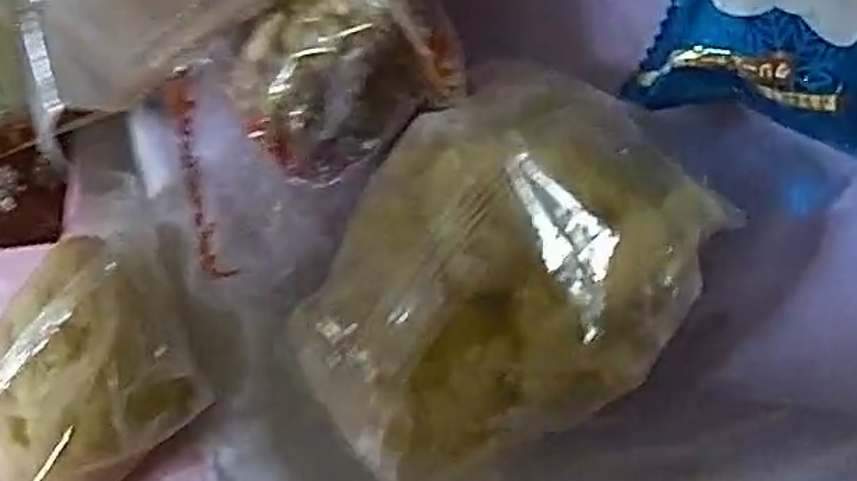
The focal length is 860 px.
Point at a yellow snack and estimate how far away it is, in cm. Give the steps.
Pixel: (518, 265)
Endpoints: (375, 175), (615, 398)
Apparent size = √((615 − 375)² + (398 − 175)²) = 328 px
True size ≈ 6.2 cm
Depth = focal length × true size ÷ apparent size = 860 × 6.2 ÷ 328 = 16.3 cm
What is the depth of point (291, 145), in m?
0.175
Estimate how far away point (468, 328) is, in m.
0.157
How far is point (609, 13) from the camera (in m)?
0.173
